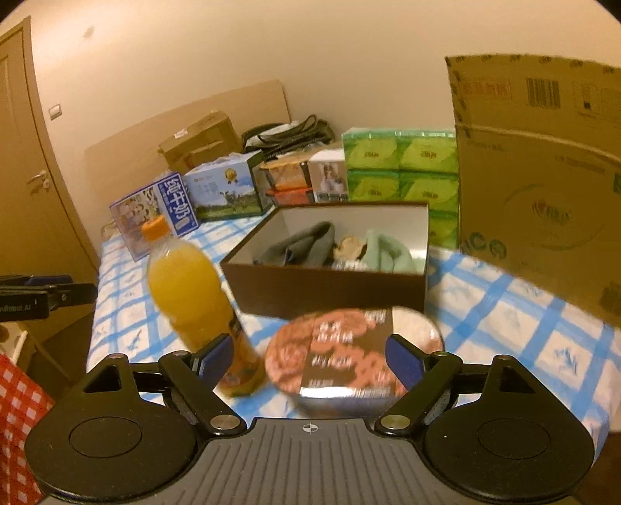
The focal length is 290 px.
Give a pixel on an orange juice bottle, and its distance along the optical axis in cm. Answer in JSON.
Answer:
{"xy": [190, 295], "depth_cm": 30.2}

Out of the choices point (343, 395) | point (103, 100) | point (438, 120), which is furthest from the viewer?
point (103, 100)

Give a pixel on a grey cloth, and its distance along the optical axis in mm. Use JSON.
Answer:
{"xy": [303, 245], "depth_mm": 568}

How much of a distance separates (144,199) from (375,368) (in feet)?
2.98

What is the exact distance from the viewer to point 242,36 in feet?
4.73

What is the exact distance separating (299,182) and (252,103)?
1206 mm

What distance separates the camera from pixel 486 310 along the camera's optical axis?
410 mm

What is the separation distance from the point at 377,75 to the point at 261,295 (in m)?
1.15

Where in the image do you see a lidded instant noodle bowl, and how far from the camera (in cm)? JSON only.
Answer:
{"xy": [349, 350], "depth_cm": 32.0}

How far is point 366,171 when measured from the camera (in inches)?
24.24

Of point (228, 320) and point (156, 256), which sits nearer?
point (156, 256)

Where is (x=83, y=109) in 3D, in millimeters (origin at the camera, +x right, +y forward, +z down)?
(-1322, 1121, -931)

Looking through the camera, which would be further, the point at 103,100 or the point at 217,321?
the point at 103,100

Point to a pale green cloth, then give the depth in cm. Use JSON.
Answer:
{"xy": [388, 249], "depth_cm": 53.4}

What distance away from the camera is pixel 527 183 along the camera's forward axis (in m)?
0.35

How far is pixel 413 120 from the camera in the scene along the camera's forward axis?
1.06 m

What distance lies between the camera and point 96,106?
1160mm

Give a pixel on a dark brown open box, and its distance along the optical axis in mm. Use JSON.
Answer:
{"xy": [326, 289], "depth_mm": 421}

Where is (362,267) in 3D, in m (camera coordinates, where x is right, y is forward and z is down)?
(0.097, 0.521, -0.001)

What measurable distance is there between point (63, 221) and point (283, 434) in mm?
1981

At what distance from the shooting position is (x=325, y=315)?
377mm

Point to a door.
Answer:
[35, 187]

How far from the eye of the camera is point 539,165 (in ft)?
1.03
